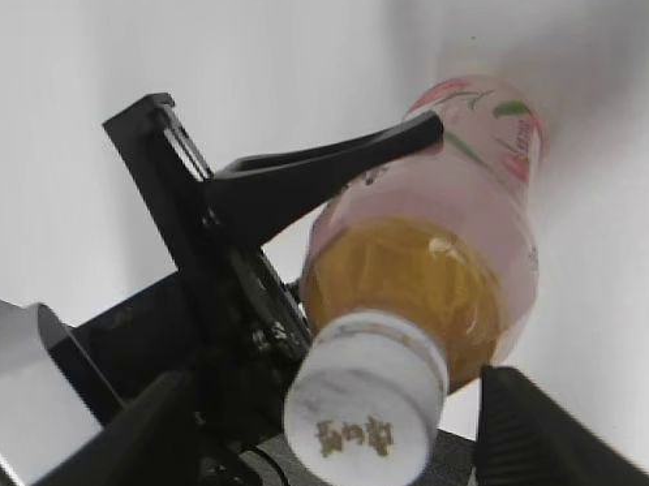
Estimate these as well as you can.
Where's the white cap @ (362,408) relative to you, gripper frame, all three ways in mm? Just the number. Count left and up and forward as positive. Answer: [-4, 4, -3]
Is the bottle @ (421,278) still farther away than 59 mm along the line the tool tip is pointing? Write 1 for yes and 0 for no. Answer: 0
Distance and direction, both horizontal and vertical, from the gripper's aim to the bottle @ (421,278) in mm? Just the number. Use signs: + is left and up. Answer: [-19, 17]
